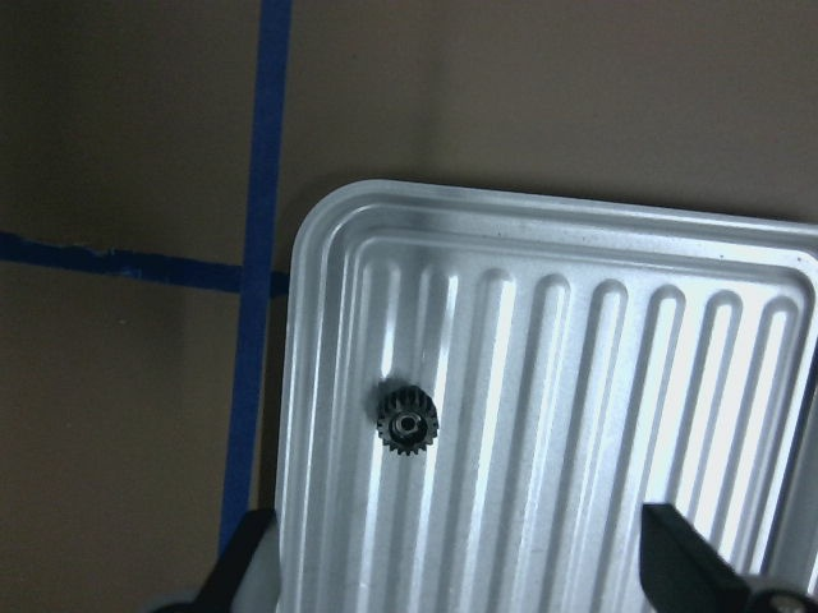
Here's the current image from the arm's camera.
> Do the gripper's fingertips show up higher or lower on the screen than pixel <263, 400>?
In the photo, the gripper's fingertips appear lower than pixel <263, 400>.
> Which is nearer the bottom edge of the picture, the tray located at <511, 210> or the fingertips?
The fingertips are closer to the bottom edge than the tray located at <511, 210>.
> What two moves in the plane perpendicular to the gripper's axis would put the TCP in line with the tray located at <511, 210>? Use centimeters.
Move 2.2 centimeters right and 8.5 centimeters up.
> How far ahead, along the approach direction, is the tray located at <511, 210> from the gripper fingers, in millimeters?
The tray located at <511, 210> is 51 millimeters ahead.
